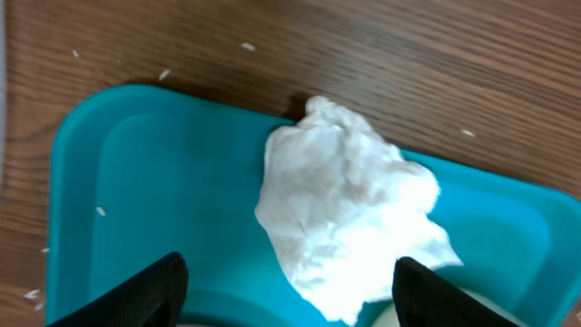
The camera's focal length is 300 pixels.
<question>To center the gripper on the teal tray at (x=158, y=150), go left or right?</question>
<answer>Left</answer>
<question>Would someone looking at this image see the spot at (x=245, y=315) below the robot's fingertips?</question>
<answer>Yes</answer>
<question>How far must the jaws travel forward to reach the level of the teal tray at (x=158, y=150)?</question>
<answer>7.7 cm</answer>
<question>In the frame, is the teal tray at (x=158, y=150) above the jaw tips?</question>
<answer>Yes</answer>
